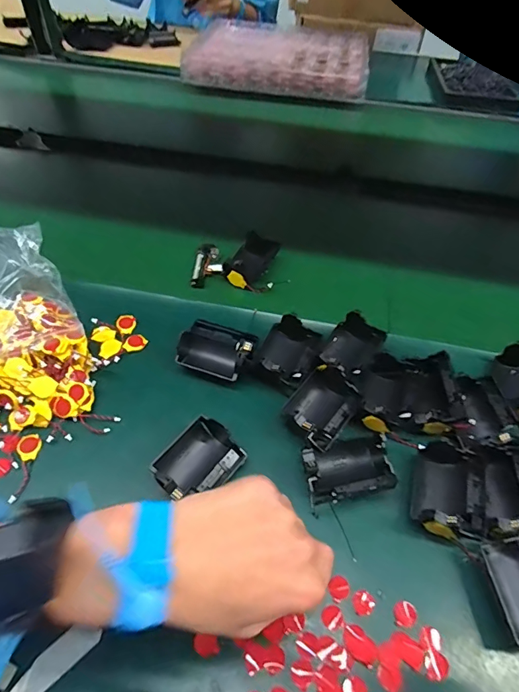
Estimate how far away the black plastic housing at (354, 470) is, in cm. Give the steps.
Opposite edges: (307, 482), (387, 455)
Physical size ≈ 7.1 cm
Size in the image = sqrt((387 - 307)^2 + (482 - 455)^2) = 84 px
Focal length ≈ 440 px
Distance = focal length * physical size / size in the image = 440 * 7.1 / 84 = 37.2 cm
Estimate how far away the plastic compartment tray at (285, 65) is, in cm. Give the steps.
Opposite edges: (182, 53), (368, 72)
Physical size ≈ 41.4 cm
Size in the image = sqrt((368 - 182)^2 + (72 - 53)^2) = 187 px
Distance = focal length * physical size / size in the image = 440 * 41.4 / 187 = 97.4 cm
